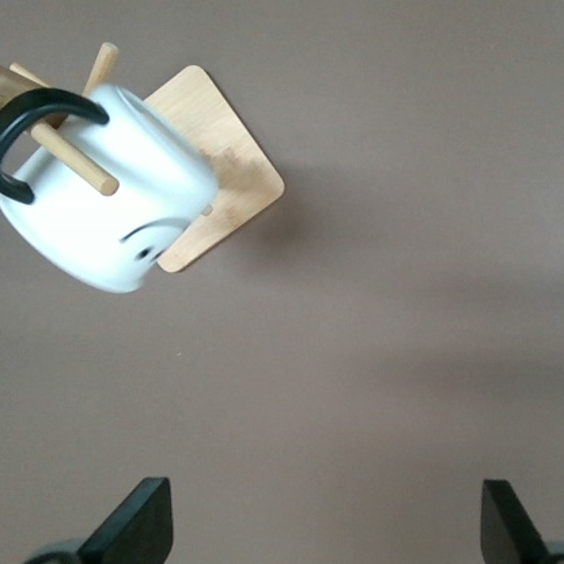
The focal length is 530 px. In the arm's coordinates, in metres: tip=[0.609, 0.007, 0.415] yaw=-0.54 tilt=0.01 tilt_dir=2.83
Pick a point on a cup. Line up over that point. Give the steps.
Cup: pixel (106, 241)
Where the gripper would land: (353, 331)
Offset right in the image: about -0.128 m
Offset up in the image: about 0.090 m
Image right, in the arm's axes = (cos(yaw), sin(yaw)) = (cos(-0.54), sin(-0.54)) = (0.858, -0.514)
Image up, in the arm's axes = (-sin(yaw), cos(yaw)) = (0.514, 0.858)
Move = offset right * image right + offset up * image up = -0.128 * (0.858, -0.514) + 0.090 * (0.514, 0.858) = (-0.064, 0.143) m
Target = tip + move = (0.609, 0.007) + (-0.064, 0.143) = (0.545, 0.150) m
Length of the move = sqrt((-0.064)^2 + 0.143^2) = 0.157 m
Lined up before moving (within 0.02 m)? 0.157 >= 0.02, so no
